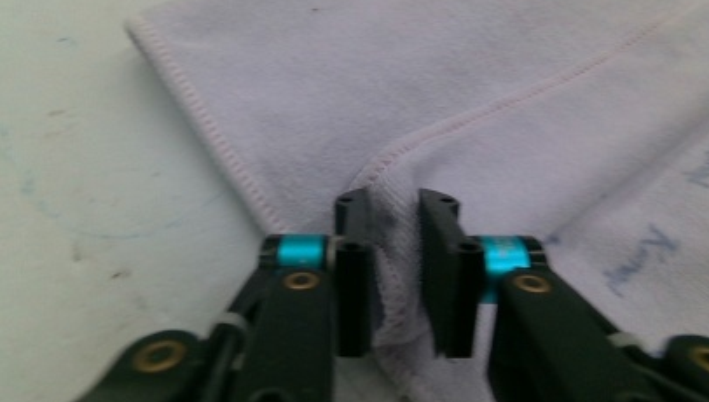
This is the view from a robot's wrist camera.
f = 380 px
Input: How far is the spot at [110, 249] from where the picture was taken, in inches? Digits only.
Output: 4.3
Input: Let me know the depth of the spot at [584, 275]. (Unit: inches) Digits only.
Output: 3.9
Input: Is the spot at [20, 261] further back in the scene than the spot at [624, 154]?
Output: no
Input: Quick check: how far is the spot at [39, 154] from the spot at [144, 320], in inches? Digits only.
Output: 2.7
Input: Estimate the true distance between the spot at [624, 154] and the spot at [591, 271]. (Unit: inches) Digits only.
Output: 2.1
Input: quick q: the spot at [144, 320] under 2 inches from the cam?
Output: no
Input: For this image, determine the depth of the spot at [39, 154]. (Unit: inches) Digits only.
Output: 4.7
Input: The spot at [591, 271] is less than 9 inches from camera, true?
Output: yes
